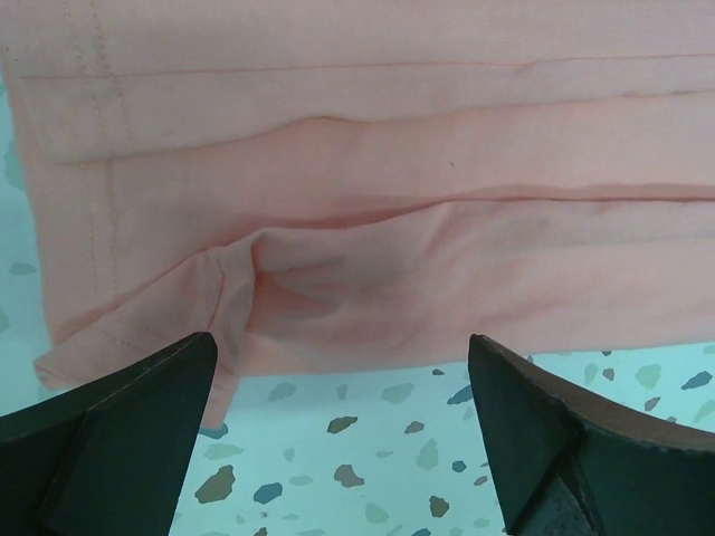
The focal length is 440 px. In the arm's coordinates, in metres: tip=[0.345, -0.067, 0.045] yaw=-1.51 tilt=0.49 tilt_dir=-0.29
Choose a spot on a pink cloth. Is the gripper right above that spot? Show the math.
Pink cloth: at (333, 184)
Going straight down, the gripper lands at: (329, 303)
Gap right in the picture ≈ 0.003 m
Gap up in the picture ≈ 0.048 m
Picture right, in the arm's axes = (cos(yaw), sin(yaw)) = (cos(-1.51), sin(-1.51)) = (0.061, -0.998)
Picture up, in the arm's axes = (-sin(yaw), cos(yaw)) = (0.998, 0.061)
Move = gap right × picture right + gap up × picture up = 0.003 × (0.061, -0.998) + 0.048 × (0.998, 0.061) = (0.048, 0.000) m
Goal = tip + move = (0.345, -0.067) + (0.048, 0.000) = (0.393, -0.067) m
Distance to move = √(0.048² + 0.000²) = 0.048 m
Lined up (within 0.02 m)? 0.048 ≥ 0.02, so no
